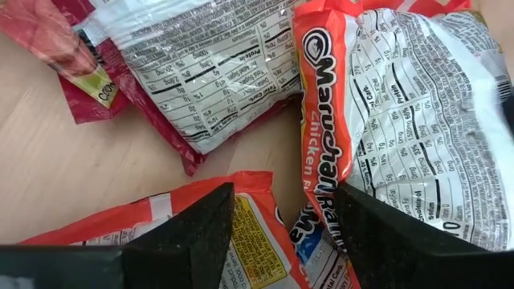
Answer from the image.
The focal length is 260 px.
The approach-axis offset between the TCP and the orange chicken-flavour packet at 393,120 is 11 mm.
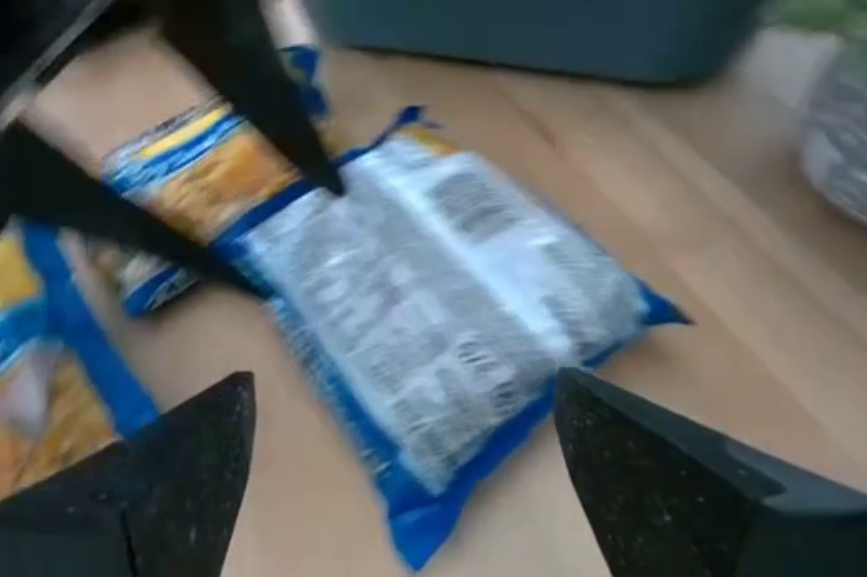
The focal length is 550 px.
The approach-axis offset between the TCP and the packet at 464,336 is 58 mm.
